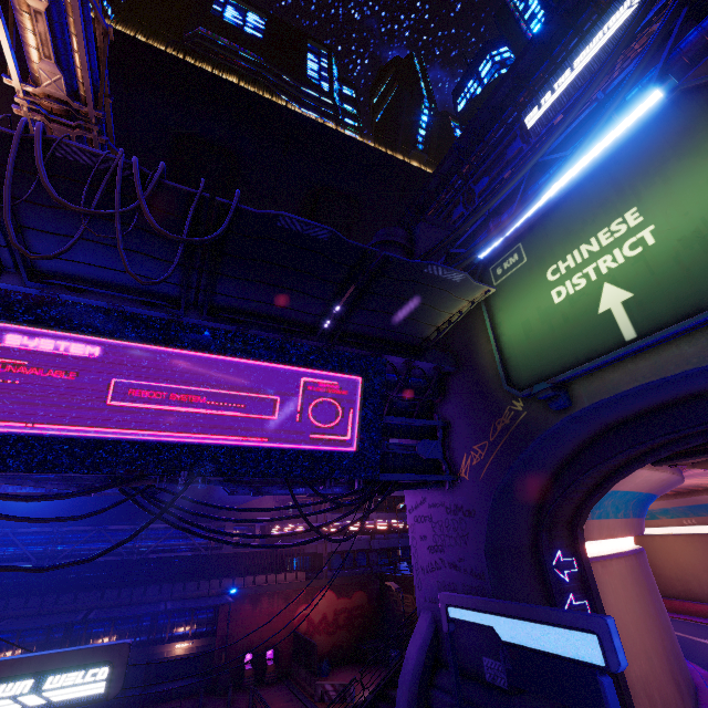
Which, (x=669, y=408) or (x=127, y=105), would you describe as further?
(x=127, y=105)

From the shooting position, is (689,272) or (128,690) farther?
(128,690)

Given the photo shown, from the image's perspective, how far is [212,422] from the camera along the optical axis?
1042cm

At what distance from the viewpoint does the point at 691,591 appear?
37.8 meters

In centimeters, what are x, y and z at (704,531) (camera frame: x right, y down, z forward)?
(3663, 1857, 3703)

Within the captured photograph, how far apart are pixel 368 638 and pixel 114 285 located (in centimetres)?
3416

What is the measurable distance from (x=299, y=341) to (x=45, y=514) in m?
37.3

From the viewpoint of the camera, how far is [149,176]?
6949 millimetres

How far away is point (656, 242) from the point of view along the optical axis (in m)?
8.60

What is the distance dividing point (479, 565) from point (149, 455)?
11.4m

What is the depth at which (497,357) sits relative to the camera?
12312mm

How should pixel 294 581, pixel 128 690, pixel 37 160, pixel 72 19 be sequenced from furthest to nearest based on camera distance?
pixel 294 581, pixel 128 690, pixel 72 19, pixel 37 160

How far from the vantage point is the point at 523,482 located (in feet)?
41.7

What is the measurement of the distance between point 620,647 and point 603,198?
35.1 ft

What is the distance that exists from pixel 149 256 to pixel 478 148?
39707mm

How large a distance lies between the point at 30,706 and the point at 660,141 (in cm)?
1811

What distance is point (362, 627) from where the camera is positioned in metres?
30.4

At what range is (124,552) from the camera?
24672 millimetres

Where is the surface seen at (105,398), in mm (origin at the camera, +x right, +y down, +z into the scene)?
(-6577, 1187, 9375)

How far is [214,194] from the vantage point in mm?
63531

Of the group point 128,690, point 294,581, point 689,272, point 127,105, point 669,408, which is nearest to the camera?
point 689,272

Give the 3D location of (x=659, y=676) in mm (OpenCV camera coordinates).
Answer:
(12711, 13401, 14711)

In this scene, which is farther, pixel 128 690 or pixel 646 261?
pixel 128 690
